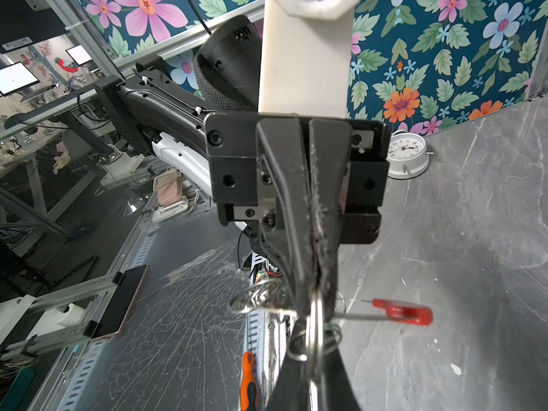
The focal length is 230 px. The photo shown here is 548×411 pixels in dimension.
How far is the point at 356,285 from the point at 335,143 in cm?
37.4

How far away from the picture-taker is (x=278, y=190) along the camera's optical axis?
0.281ft

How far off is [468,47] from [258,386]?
0.830 meters

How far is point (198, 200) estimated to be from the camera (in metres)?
0.812

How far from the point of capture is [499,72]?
0.532 meters

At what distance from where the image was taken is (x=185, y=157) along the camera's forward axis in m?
0.382

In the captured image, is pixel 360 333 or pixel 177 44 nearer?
pixel 360 333

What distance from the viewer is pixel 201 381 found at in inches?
16.57

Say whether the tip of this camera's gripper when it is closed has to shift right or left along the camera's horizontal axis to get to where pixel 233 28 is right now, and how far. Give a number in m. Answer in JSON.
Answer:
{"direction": "left", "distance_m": 0.044}

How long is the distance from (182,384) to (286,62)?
50.0 cm

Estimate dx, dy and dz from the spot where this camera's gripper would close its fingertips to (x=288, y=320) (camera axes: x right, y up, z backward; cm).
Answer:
(1.7, -14.7, -33.1)

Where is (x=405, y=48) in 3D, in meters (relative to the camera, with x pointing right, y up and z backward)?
(0.326, 0.367, -0.518)

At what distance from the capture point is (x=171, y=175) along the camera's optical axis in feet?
2.817

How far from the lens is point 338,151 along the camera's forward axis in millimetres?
95

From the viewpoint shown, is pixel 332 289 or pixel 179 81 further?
pixel 179 81

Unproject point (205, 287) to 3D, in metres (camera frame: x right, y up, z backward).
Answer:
(-0.145, -0.171, -0.554)

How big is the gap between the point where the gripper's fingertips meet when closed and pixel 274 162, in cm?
6.5

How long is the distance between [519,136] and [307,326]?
0.709 metres

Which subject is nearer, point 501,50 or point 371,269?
point 371,269

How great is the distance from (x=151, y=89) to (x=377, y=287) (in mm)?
440

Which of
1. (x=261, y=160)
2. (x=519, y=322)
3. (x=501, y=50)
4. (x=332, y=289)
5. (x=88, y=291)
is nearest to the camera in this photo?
(x=332, y=289)

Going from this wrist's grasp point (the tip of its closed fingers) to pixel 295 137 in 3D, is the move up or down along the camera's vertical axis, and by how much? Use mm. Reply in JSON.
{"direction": "up", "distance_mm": 75}

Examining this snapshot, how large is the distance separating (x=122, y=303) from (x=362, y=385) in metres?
0.571

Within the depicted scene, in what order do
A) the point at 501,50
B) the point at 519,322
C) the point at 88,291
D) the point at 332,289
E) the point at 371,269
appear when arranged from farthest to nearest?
the point at 88,291
the point at 501,50
the point at 371,269
the point at 519,322
the point at 332,289

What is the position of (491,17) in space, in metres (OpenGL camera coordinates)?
(0.519, 0.422, -0.461)

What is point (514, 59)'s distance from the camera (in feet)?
1.669

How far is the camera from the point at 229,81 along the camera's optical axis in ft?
0.622
